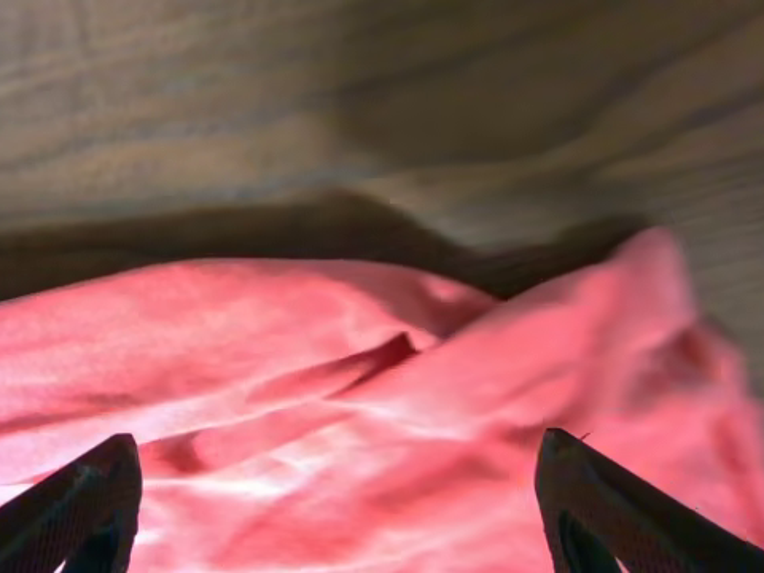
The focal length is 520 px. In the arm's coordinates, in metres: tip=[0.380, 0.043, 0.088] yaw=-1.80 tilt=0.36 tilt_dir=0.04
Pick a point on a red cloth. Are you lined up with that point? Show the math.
Red cloth: pixel (333, 392)
Spot straight below the gripper: (359, 367)
Gap right in the picture ≈ -0.008 m
Gap up in the picture ≈ -0.009 m
Picture right, in the arm's axes = (cos(yaw), sin(yaw)) = (cos(-1.80), sin(-1.80)) = (-0.227, -0.974)
Picture up, in the arm's axes = (-sin(yaw), cos(yaw)) = (0.974, -0.227)
Move = gap right · picture right + gap up · picture up = -0.008 · (-0.227, -0.974) + (-0.009) · (0.974, -0.227) = (-0.007, 0.010) m
New position = tip + move = (0.380, 0.043) + (-0.007, 0.010) = (0.373, 0.053) m
Distance to move = √((-0.007)² + 0.010²) = 0.012 m
Lined up (within 0.02 m)? 0.012 < 0.02, so yes
